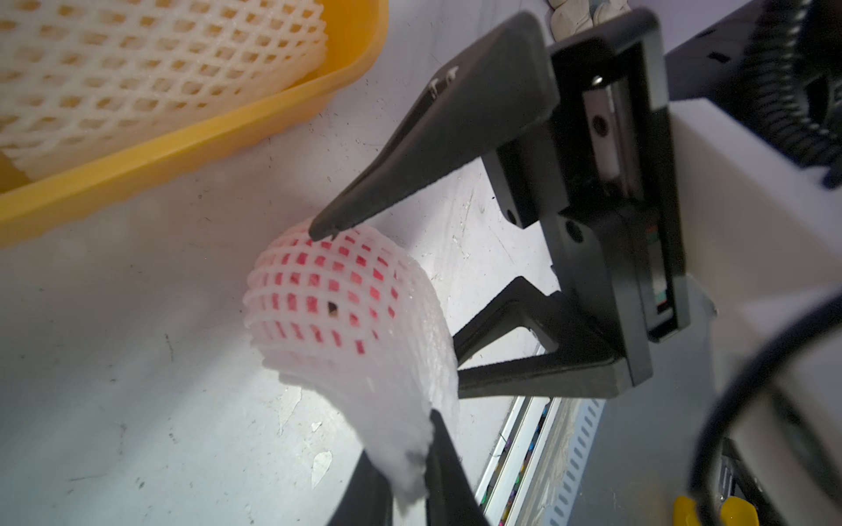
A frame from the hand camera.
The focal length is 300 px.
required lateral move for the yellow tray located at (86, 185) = left
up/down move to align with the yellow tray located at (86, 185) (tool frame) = 7 cm up
